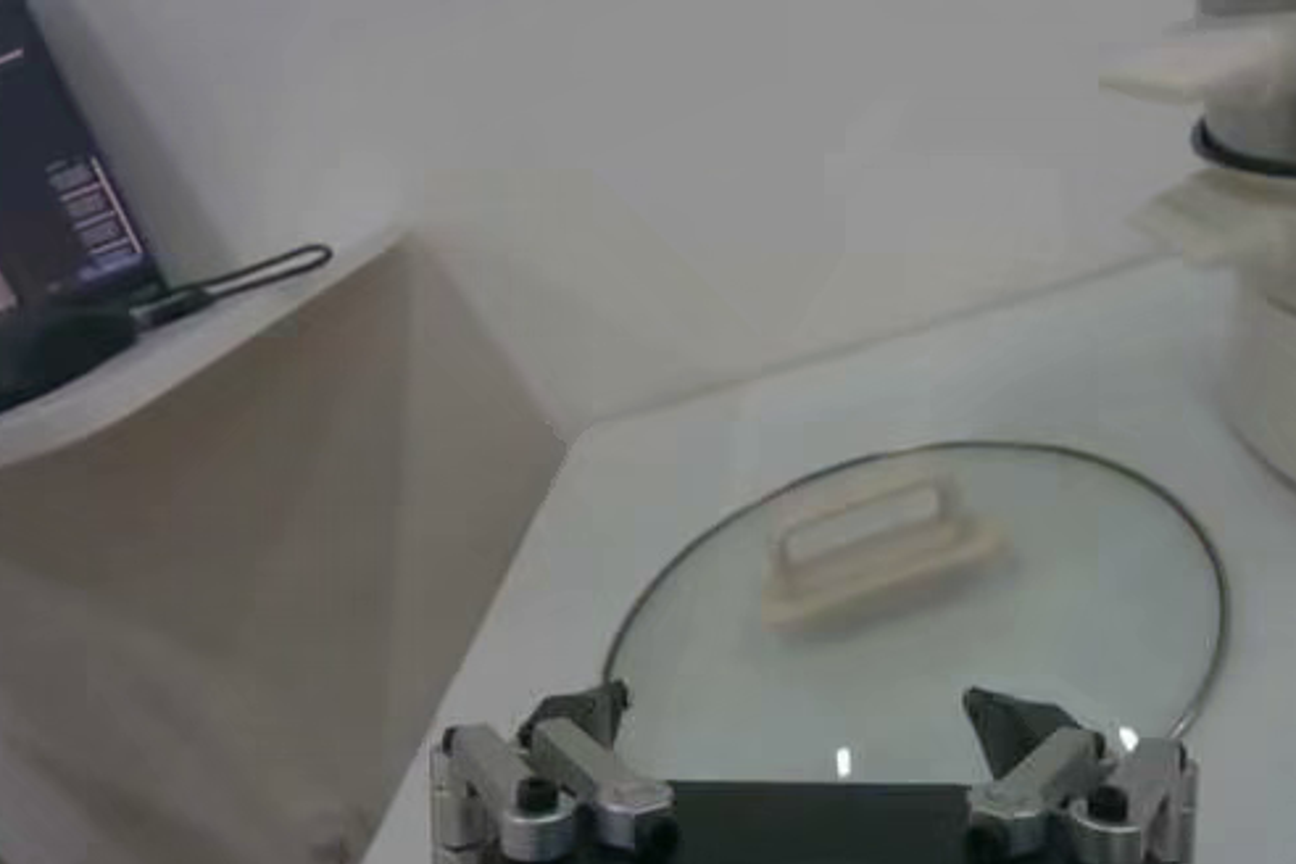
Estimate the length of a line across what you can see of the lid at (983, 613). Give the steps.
True span ≈ 27.8 cm
Opposite edges: (633, 613), (1226, 613)
Span in pixels = 1226 - 633 = 593 px
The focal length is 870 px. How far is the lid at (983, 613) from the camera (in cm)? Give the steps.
Distance from the camera = focal length × true span / span in pixels = 870 × 27.8 / 593 = 40.8 cm
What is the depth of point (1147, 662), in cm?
32.8
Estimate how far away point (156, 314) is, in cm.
51.0
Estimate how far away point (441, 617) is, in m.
0.835
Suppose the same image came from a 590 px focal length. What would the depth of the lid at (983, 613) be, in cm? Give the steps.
Distance from the camera = focal length × true span / span in pixels = 590 × 27.8 / 593 = 27.7 cm
